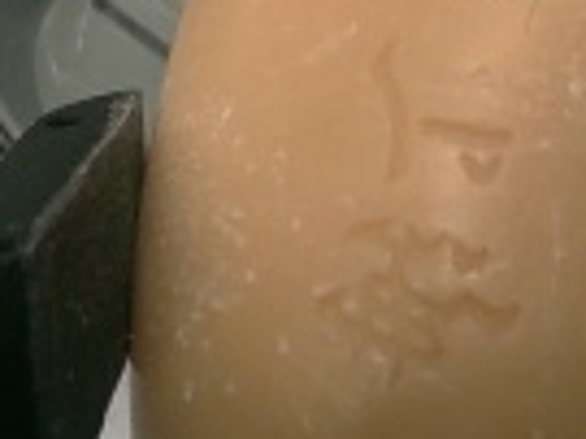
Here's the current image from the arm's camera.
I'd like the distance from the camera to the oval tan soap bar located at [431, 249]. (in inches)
approximately 3.1 inches
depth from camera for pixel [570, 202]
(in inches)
approximately 3.2 inches
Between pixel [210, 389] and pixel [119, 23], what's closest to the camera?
pixel [210, 389]
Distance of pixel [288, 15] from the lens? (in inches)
approximately 3.5 inches
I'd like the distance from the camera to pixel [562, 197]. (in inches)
approximately 3.2 inches
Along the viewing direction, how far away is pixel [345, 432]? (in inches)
approximately 3.1 inches
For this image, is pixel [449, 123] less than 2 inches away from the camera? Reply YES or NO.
NO
